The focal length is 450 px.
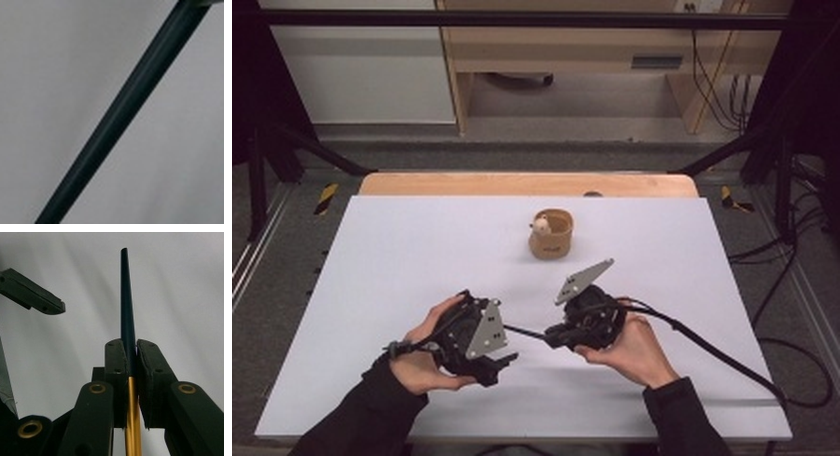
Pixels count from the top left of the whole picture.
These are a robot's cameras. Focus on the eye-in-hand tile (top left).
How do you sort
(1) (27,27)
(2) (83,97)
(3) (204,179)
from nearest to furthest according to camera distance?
(3) (204,179) → (2) (83,97) → (1) (27,27)

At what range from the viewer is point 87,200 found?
19.9 cm

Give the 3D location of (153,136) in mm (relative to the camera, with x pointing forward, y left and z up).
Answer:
(207, -18, -11)

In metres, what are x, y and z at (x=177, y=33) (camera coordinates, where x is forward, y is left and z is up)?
(0.123, -0.016, 0.020)

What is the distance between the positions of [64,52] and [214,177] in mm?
104

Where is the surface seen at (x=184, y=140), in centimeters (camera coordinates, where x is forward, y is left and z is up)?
(20.3, -3.0, -1.3)

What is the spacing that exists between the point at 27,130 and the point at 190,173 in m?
0.083

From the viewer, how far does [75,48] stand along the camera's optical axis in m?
0.243

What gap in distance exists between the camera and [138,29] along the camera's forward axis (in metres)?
0.238

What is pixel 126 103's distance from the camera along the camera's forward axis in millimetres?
124

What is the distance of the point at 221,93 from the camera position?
8.25 inches

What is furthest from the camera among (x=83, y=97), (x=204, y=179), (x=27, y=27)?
(x=27, y=27)

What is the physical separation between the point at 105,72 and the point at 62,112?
1.15 inches

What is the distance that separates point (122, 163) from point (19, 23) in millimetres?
112

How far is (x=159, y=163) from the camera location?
0.657 feet

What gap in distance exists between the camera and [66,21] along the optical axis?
0.833 ft

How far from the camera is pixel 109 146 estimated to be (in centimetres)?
12.5

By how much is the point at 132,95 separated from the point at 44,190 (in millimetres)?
100

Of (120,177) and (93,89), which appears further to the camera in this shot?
(93,89)

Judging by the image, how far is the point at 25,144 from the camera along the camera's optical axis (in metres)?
0.222

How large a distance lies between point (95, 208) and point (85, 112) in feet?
0.164
